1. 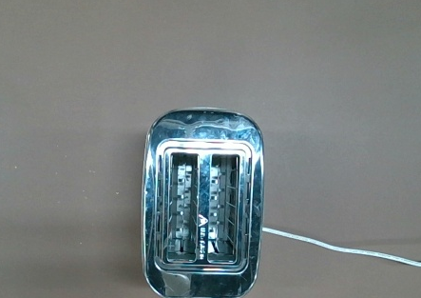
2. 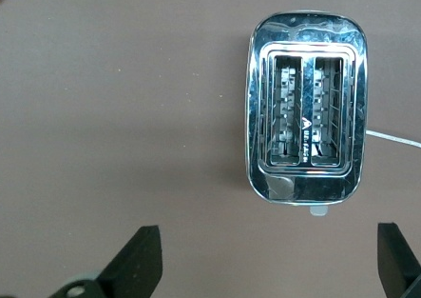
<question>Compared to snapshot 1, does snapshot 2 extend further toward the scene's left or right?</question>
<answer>Left.</answer>
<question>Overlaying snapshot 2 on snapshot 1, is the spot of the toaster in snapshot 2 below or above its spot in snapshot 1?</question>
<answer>Above.</answer>
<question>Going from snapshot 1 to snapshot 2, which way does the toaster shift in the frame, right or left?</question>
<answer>Right.</answer>
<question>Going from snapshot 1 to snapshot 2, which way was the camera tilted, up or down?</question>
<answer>Down.</answer>
